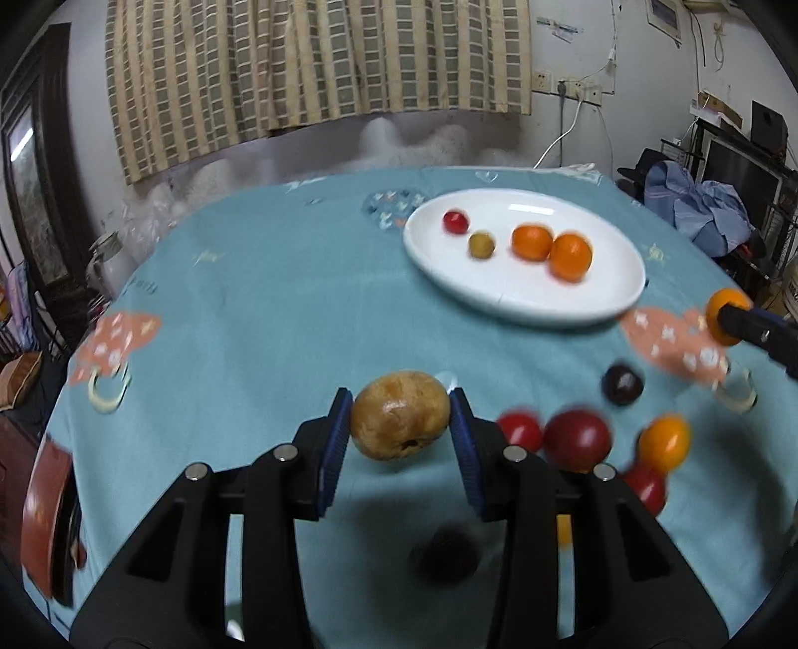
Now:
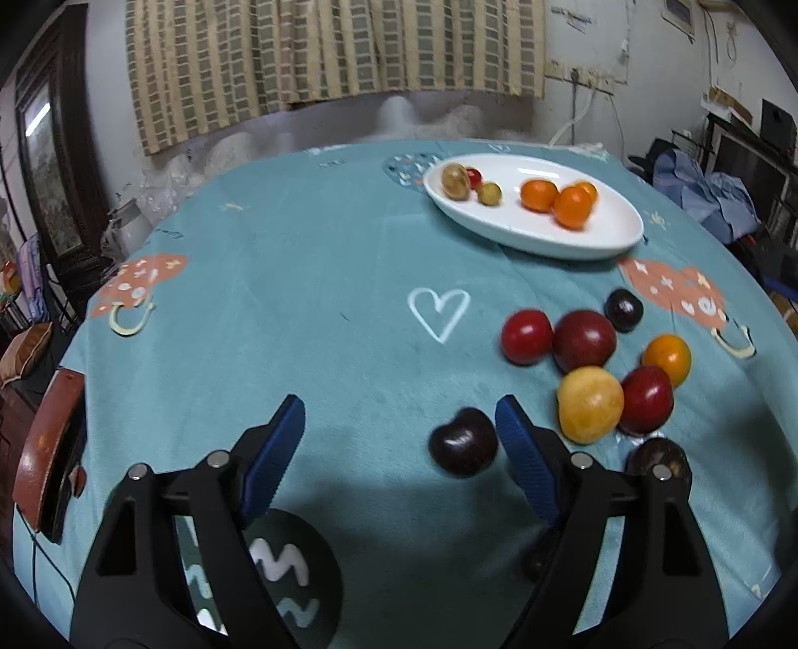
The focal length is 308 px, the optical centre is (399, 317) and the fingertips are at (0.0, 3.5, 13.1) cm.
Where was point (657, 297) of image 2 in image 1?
[658, 356]
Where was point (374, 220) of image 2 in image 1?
[351, 279]
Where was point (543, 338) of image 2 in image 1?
[533, 443]
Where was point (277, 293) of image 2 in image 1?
[250, 373]
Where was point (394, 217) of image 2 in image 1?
[373, 276]
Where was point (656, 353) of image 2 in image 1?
[655, 441]
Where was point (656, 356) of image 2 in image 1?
[654, 445]
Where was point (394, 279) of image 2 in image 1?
[371, 361]
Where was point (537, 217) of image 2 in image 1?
[531, 269]
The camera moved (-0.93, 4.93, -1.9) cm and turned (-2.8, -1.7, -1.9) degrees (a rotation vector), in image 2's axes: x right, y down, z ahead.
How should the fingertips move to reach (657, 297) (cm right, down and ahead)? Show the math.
Same point in image 1: (658, 356)
Lens distortion: too large to triangulate
Depth by eye ~ 20.4 cm
Right of the camera ~ 23.3 cm
Down from the camera ~ -1.8 cm
From the fingertips = (right, down, depth) - fingertips = (23.3, -1.8, 20.4) - (0.0, 3.5, 13.1) = (23.3, -5.3, 7.3) cm
If I closed now, would that point be between the fingertips? no
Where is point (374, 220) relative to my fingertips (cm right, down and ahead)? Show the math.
Same point in image 1: (351, 279)
Lens distortion: too large to triangulate
Depth by eye ~ 30.5 cm
Right of the camera ~ -2.5 cm
Down from the camera ~ -10.0 cm
From the fingertips = (right, down, depth) - fingertips = (-2.5, -10.0, 30.5) - (0.0, 3.5, 13.1) = (-2.5, -13.5, 17.4) cm
If I closed now, would that point be between the fingertips? no
